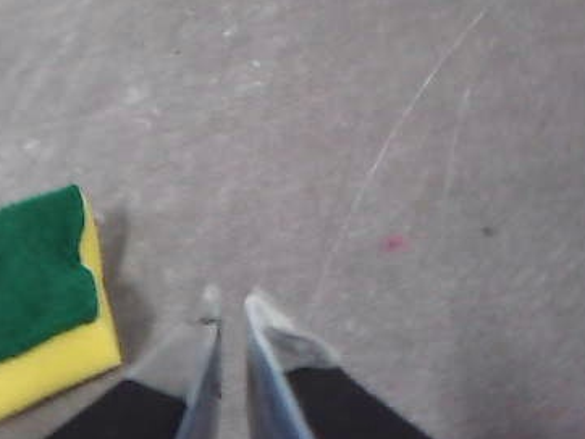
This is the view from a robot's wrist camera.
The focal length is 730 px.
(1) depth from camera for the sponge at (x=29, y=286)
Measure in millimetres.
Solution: 297 millimetres, roughly.
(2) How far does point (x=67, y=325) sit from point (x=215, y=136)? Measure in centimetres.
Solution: Estimated: 16.6 centimetres.
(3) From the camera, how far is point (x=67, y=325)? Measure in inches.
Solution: About 10.8 inches from the camera.
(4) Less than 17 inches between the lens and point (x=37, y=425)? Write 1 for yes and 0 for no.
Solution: 1
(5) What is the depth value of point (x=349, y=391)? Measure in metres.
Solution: 0.097 metres.
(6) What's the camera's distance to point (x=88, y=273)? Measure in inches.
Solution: About 11.7 inches from the camera.
